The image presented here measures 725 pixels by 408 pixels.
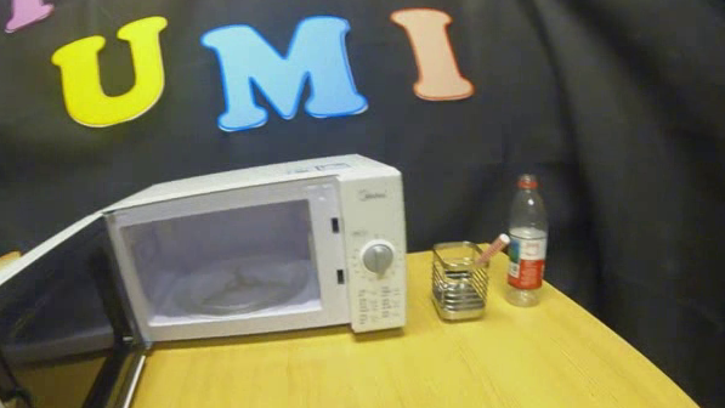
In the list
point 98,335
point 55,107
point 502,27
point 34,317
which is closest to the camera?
point 34,317

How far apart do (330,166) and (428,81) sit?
52.7cm

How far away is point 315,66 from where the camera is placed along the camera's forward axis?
90.1 centimetres

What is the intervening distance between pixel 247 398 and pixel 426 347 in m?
0.237

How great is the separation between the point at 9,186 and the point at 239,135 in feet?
2.065

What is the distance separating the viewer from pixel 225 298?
540 millimetres

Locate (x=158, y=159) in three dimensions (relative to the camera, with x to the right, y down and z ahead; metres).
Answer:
(-0.469, -0.139, 0.853)

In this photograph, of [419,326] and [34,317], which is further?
[419,326]

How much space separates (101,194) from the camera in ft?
2.688

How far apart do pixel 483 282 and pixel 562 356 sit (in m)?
0.166

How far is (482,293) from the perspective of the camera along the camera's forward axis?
0.541m

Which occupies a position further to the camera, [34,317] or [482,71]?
[482,71]

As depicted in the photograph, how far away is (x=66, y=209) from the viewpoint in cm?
79.1

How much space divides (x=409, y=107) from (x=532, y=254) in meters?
0.539

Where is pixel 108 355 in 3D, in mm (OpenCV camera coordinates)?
(-275, 184, 340)

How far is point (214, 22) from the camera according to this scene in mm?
837

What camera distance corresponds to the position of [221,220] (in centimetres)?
52.2

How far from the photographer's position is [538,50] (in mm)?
874

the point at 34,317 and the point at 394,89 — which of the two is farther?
the point at 394,89

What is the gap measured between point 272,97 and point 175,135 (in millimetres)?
249

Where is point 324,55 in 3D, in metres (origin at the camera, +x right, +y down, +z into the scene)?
(-0.066, -0.414, 0.900)

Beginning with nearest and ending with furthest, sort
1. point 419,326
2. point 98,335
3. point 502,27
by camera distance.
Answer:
1. point 98,335
2. point 419,326
3. point 502,27

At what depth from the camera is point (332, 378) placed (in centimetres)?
41.3
